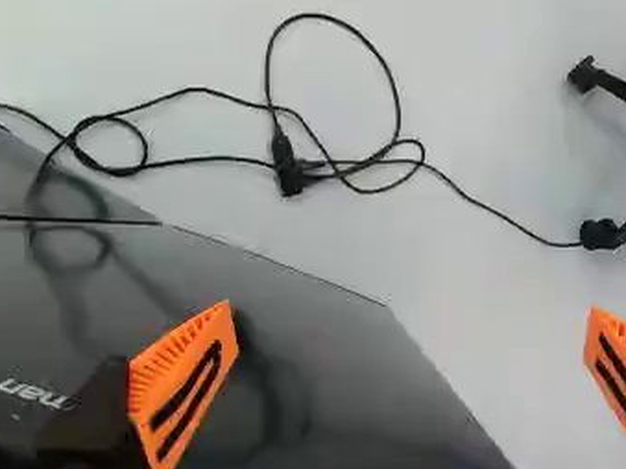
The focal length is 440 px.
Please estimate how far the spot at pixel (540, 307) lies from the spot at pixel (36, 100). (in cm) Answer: 111.4
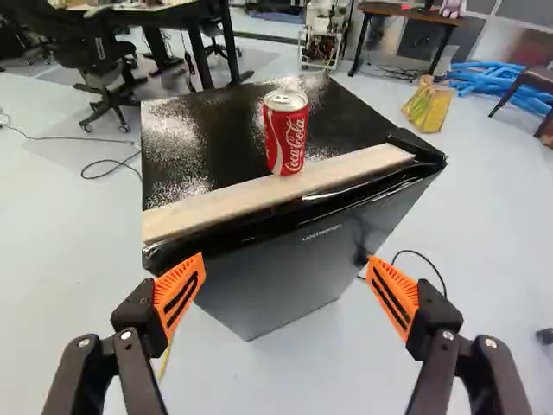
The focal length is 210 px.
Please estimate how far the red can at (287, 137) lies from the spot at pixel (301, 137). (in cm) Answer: 2.0
